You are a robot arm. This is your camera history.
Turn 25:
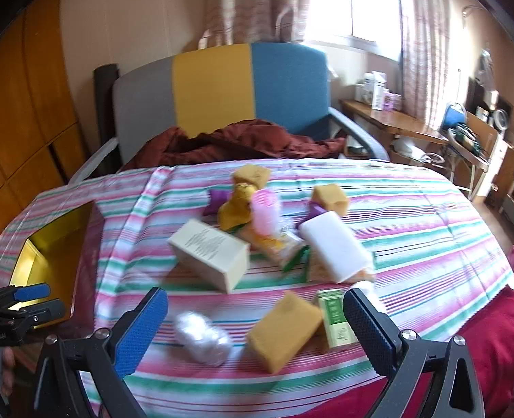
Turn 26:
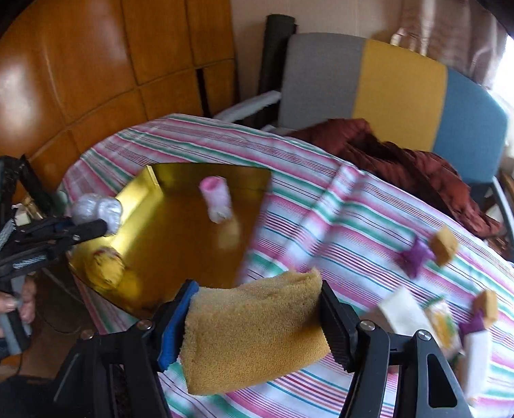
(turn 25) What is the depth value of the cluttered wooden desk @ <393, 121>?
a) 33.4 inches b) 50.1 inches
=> a) 33.4 inches
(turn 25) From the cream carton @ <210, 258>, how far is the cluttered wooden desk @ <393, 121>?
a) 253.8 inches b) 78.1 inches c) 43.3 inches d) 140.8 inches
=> c) 43.3 inches
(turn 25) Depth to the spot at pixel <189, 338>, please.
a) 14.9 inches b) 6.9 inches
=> b) 6.9 inches
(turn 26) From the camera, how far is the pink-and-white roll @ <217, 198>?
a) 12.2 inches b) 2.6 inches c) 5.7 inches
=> a) 12.2 inches
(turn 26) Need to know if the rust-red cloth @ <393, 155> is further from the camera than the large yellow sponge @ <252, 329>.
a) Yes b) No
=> a) Yes
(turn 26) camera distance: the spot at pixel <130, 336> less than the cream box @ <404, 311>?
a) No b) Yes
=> b) Yes
